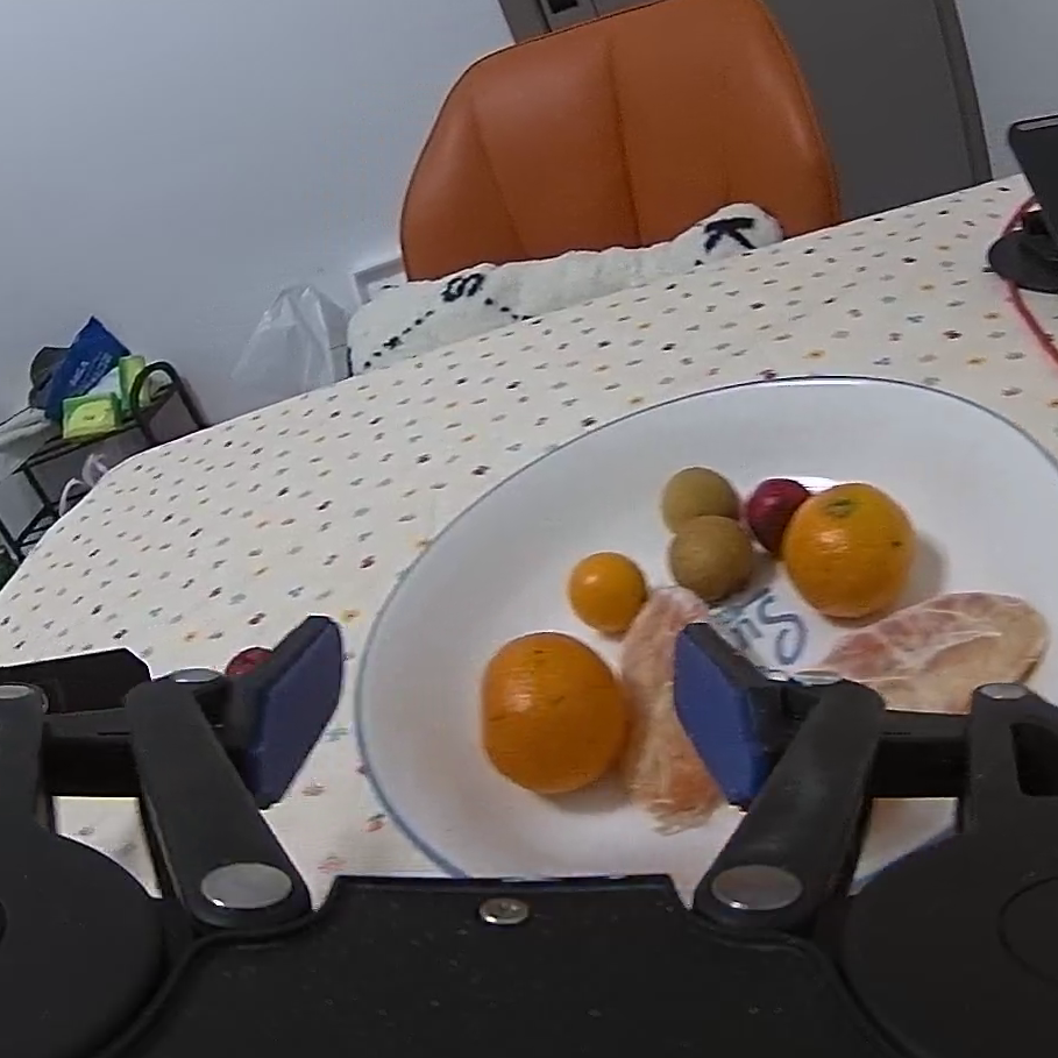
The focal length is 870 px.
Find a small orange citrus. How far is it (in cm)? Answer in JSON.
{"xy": [552, 703], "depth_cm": 21.0}
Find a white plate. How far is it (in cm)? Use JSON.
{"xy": [999, 519], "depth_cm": 21.5}
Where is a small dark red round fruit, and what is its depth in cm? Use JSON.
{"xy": [772, 503], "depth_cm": 26.2}
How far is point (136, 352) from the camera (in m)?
1.985
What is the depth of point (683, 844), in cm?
19.2
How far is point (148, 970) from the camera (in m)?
0.045
